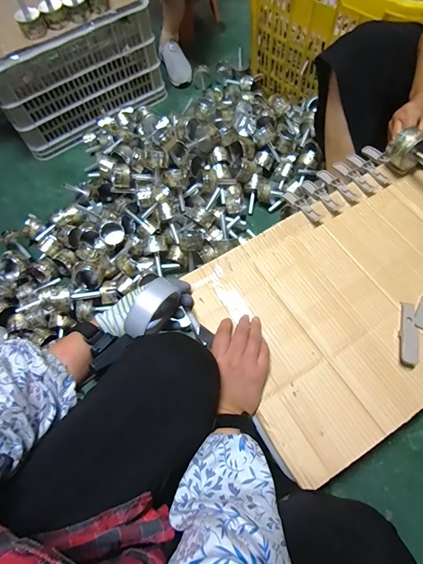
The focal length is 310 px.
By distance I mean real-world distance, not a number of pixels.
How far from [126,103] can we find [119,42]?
0.583 ft

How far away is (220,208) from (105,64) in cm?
58.3

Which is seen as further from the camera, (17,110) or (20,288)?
(17,110)

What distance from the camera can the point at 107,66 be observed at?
0.946 metres

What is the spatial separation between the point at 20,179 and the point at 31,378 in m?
0.924

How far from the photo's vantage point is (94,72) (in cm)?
94.0

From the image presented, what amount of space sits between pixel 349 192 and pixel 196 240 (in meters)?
0.361

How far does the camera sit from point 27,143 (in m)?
0.999

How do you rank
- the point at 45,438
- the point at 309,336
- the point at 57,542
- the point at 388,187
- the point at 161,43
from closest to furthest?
1. the point at 57,542
2. the point at 45,438
3. the point at 309,336
4. the point at 388,187
5. the point at 161,43

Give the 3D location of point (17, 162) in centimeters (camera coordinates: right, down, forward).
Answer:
(-66.2, -41.0, 105.0)

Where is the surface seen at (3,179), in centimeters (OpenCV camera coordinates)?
(-70.2, -34.5, 103.5)

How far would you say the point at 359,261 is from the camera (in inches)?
20.23

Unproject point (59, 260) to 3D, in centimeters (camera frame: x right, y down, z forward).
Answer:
(-40.1, -5.6, 81.1)

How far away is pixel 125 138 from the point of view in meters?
0.913

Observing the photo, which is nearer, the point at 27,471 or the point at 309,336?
the point at 27,471

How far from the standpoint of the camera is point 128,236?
2.697 ft

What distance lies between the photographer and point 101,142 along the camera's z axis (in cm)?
94.6

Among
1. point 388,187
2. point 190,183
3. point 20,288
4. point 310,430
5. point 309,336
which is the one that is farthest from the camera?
point 190,183

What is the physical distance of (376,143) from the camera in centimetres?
67.2

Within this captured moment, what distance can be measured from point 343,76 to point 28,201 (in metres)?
0.987

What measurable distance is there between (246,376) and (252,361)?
2.1 cm

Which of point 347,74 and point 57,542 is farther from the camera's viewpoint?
point 347,74

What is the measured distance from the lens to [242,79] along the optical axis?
1.076 meters
